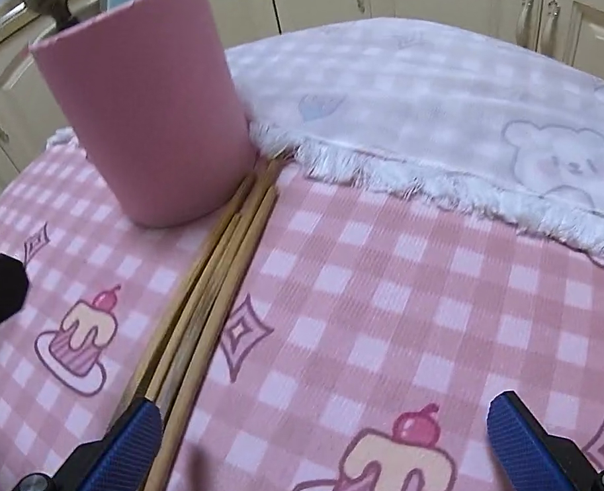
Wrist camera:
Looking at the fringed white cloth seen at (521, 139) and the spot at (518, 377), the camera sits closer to the spot at (518, 377).
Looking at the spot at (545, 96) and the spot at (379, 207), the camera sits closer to the spot at (379, 207).
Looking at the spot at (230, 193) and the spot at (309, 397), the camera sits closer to the spot at (309, 397).
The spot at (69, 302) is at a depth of 18 cm.
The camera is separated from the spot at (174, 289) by 17 cm.
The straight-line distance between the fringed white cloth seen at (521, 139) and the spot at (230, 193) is 16 cm.
